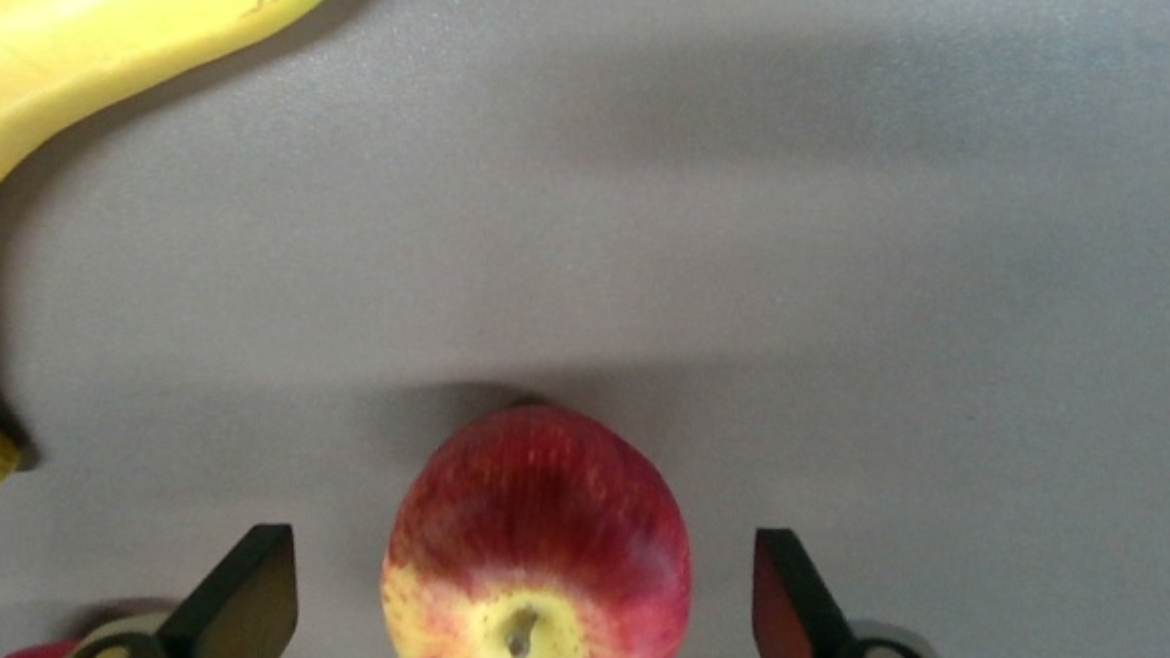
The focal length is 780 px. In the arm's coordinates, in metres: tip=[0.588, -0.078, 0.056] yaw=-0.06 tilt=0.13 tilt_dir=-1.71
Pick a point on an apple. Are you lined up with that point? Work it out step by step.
Apple: at (537, 564)
Where the gripper would land: (524, 568)
Gap right in the picture ≈ 0.003 m
Gap up in the picture ≈ 0.001 m
Picture right, in the arm's axes = (cos(yaw), sin(yaw)) = (cos(-0.06), sin(-0.06)) = (0.998, -0.060)
Picture up, in the arm's axes = (-sin(yaw), cos(yaw)) = (0.060, 0.998)
Move = gap right × picture right + gap up × picture up = 0.003 × (0.998, -0.060) + 0.001 × (0.060, 0.998) = (0.003, 0.001) m
New position = tip + move = (0.588, -0.078) + (0.003, 0.001) = (0.591, -0.077) m
Length of the move = √(0.003² + 0.001²) = 0.003 m
Lined up (within 0.02 m)? 0.003 < 0.02, so yes
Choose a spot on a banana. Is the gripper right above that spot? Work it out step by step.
Banana: at (75, 47)
Where the gripper would land: (524, 568)
Gap right in the picture ≈ -0.096 m
Gap up in the picture ≈ 0.110 m
Picture right, in the arm's axes = (cos(yaw), sin(yaw)) = (cos(-0.06), sin(-0.06)) = (0.998, -0.060)
Picture up, in the arm's axes = (-sin(yaw), cos(yaw)) = (0.060, 0.998)
Move = gap right × picture right + gap up × picture up = -0.096 × (0.998, -0.060) + 0.110 × (0.060, 0.998) = (-0.089, 0.116) m
New position = tip + move = (0.588, -0.078) + (-0.089, 0.116) = (0.499, 0.038) m
Length of the move = √((-0.089)² + 0.116²) = 0.146 m
Lined up (within 0.02 m)? 0.146 ≥ 0.02, so no
